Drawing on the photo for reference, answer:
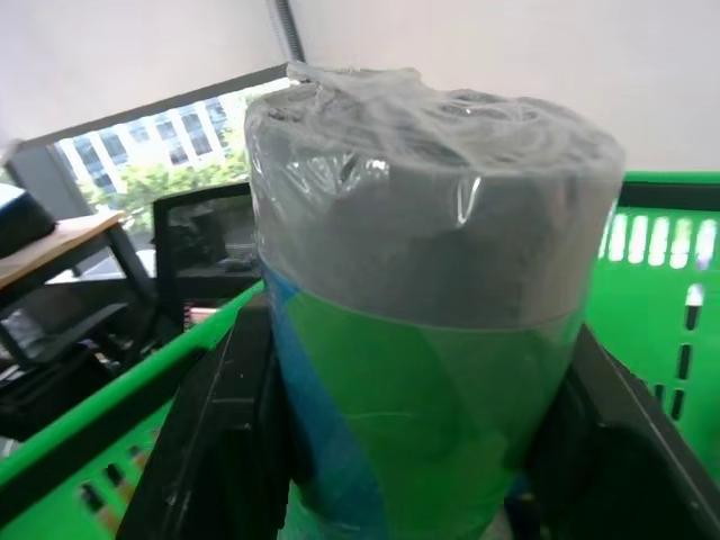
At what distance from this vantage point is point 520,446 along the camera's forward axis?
0.068m

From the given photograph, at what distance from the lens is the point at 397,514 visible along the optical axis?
68mm

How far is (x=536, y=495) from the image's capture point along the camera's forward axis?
0.070 m

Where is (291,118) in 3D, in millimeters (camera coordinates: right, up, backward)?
(-10, 23, -67)

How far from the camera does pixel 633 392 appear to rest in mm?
62

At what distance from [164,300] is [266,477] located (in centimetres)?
88.5

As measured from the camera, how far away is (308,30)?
800 mm

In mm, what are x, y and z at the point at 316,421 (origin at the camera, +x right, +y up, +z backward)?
(-6, -22, -64)

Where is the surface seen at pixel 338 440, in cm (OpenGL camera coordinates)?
(-0.3, -2.4, -6.4)

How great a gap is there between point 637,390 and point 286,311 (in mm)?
51

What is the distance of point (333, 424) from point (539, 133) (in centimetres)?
5.4

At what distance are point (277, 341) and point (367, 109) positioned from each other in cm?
3.8

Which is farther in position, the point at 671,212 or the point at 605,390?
the point at 671,212

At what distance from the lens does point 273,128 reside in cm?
6.3

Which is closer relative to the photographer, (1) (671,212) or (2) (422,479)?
(2) (422,479)

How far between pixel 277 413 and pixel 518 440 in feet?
0.119

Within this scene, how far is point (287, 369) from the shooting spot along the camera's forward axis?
0.211 feet

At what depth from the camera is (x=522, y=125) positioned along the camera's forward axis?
7.0 centimetres

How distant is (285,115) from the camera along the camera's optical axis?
67mm

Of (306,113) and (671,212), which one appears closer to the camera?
(306,113)

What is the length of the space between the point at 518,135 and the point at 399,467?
0.172ft
